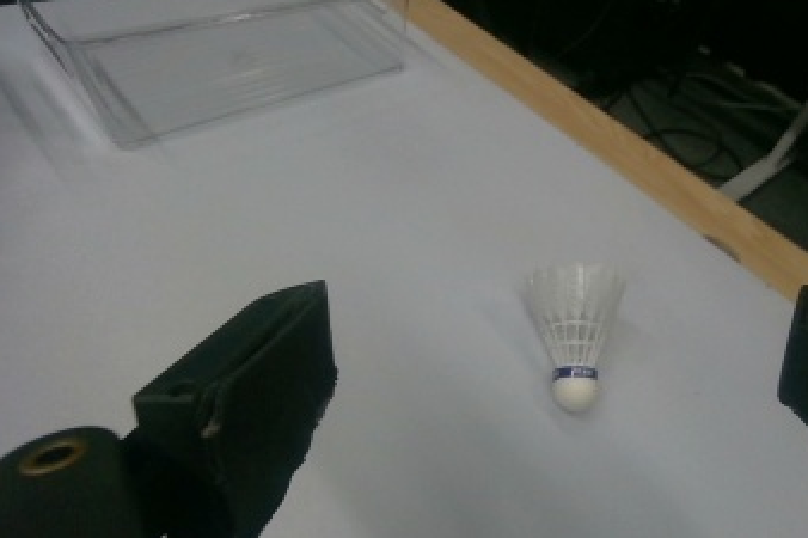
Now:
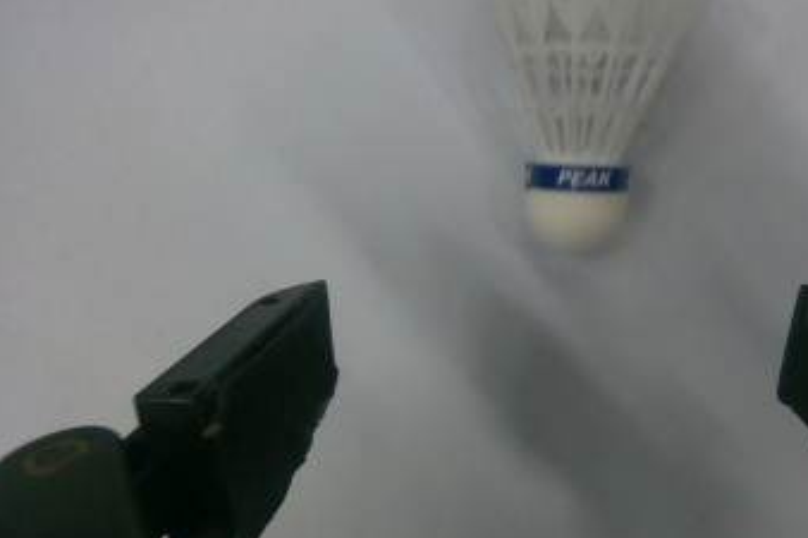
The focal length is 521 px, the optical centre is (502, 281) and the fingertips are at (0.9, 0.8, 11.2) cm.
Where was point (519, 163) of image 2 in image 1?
[548, 374]
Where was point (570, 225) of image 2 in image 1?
[577, 392]
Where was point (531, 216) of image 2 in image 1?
[556, 392]
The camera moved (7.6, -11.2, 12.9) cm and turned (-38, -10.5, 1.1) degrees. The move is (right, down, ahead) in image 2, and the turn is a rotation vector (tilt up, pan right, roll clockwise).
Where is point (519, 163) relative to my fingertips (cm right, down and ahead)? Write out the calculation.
Same point in image 1: (548, 374)
Lens distortion: small
Corrected for the turn = (548, 374) rotated by (38, 10.5, -1.1) degrees = (661, -1)
Shift in y = -1 - 163 = -164 px
Pixels from centre = -1 - 281 = -282 px
Depth = (focal length * move down - pixels from centre * move ahead) / shift = (521 * (-11.2) - (-282) * 12.9) / (-164) = (-5835.2 - (-3637.8)) / (-164) = -2197.4 / (-164) = 13.4 cm
Right of the camera = (x - centre x) * depth / focal length = (519 - 502) * 13.4 / 521 = 0.4 cm
Down from the camera = (y - centre y) * depth / focal length = (163 - 281) * 13.4 / 521 = -3.0 cm
Offset = (right, down, depth) - fingertips = (0.4, -3.0, 13.4) - (0.9, 0.8, 11.2) = (-0.5, -3.8, 2.2) cm
Between the fingers? no
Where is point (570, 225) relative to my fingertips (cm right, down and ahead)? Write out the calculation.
Same point in image 1: (577, 392)
Lens distortion: small
Corrected for the turn = (577, 392) rotated by (38, 10.5, -1.1) degrees = (693, 20)
Shift in y = 20 - 225 = -205 px
Pixels from centre = 20 - 281 = -261 px
Depth = (focal length * move down - pixels from centre * move ahead) / shift = (521 * (-11.2) - (-261) * 12.9) / (-205) = (-5835.2 - (-3366.9)) / (-205) = -2468.3 / (-205) = 12.0 cm
Right of the camera = (x - centre x) * depth / focal length = (570 - 502) * 12.0 / 521 = 1.6 cm
Down from the camera = (y - centre y) * depth / focal length = (225 - 281) * 12.0 / 521 = -1.3 cm
Offset = (right, down, depth) - fingertips = (1.6, -1.3, 12.0) - (0.9, 0.8, 11.2) = (0.7, -2.1, 0.8) cm
Between the fingers? maybe
